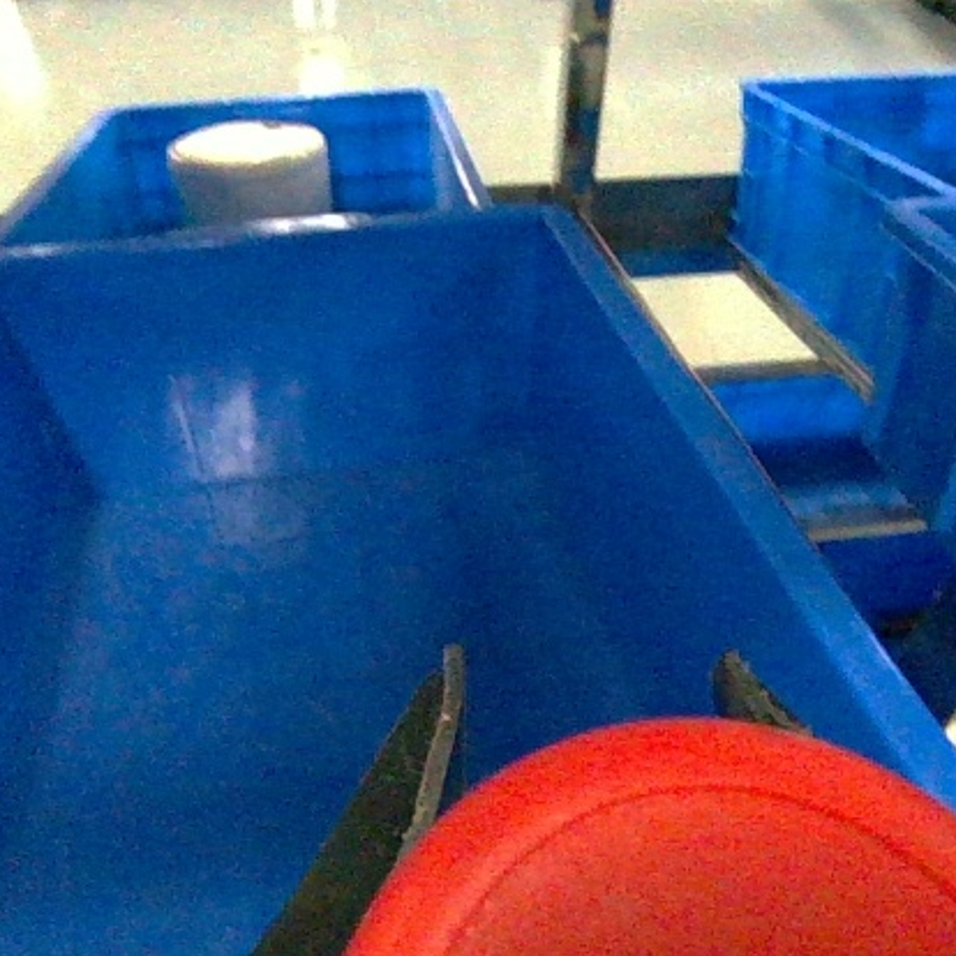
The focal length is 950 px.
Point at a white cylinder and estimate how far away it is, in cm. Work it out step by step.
Location: (245, 167)
Endpoints: (173, 179), (329, 163)
Apparent size = sqrt((329 - 173)^2 + (179 - 163)^2) = 157 px
Real size: about 13.7 cm
Distance from the camera = focal length * real size / apparent size = 950 * 13.7 / 157 = 82.9 cm
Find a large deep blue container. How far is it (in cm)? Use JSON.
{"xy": [91, 622], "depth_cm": 52.7}
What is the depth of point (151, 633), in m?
0.52
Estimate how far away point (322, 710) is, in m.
0.48
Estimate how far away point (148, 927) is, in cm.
39.0
